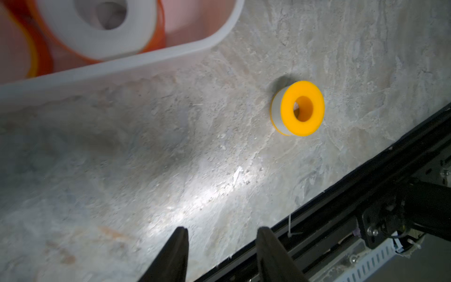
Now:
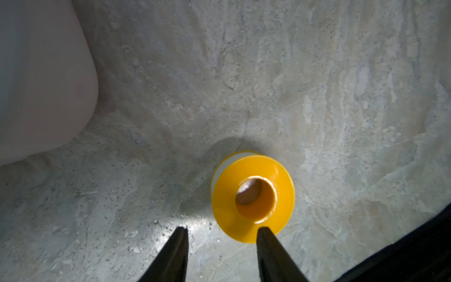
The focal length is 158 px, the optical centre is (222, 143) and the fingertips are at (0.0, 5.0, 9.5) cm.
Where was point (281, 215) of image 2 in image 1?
[317, 120]
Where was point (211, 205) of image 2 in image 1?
[270, 119]
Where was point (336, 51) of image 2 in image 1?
[342, 29]
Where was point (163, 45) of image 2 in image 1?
[247, 11]
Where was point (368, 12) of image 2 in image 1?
[360, 7]
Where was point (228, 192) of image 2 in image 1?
[290, 101]
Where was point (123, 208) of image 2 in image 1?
[217, 117]
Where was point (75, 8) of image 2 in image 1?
out of view
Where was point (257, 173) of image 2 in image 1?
[305, 93]
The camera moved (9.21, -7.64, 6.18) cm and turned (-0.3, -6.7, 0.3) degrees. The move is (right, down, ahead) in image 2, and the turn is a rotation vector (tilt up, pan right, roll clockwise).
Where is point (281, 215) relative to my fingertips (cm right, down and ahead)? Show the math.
Same point in image 1: (317, 120)
Lens distortion: small
Corrected for the turn = (317, 120) rotated by (0.3, 6.7, -0.3) degrees = (344, 117)
Shift in y = 117 - 215 = -98 px
Pixels from centre = 117 - 143 = -26 px
Depth = (focal length * move down - pixels from centre * move ahead) / shift = (158 * (-7.64) - (-26) * 6.18) / (-98) = (-1207.12 - (-160.68)) / (-98) = -1046.44 / (-98) = 10.7 cm
Right of the camera ≈ 4.0 cm
Down from the camera ≈ 4.6 cm
From the fingertips = (right, down, depth) - fingertips = (4.0, 4.6, 10.7) - (0.0, 5.0, 9.5) = (4.0, -0.4, 1.2) cm
Between the fingers? maybe
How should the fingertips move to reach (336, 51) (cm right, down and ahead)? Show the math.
Same point in image 1: (342, 29)
Lens distortion: small
Corrected for the turn = (342, 29) rotated by (0.3, 6.7, -0.3) degrees = (374, 15)
Shift in x = 374 - 336 = 38 px
Pixels from centre = 374 - 222 = 152 px
Depth = (focal length * move right - pixels from centre * move ahead) / shift = (158 * 9.21 - 152 * 6.18) / 38 = (1455.18 - 939.36) / 38 = 515.82 / 38 = 13.6 cm
Right of the camera ≈ 9.8 cm
Down from the camera ≈ -7.4 cm
From the fingertips = (right, down, depth) - fingertips = (9.8, -7.4, 13.6) - (0.0, 5.0, 9.5) = (9.8, -12.4, 4.1) cm
Between the fingers? no
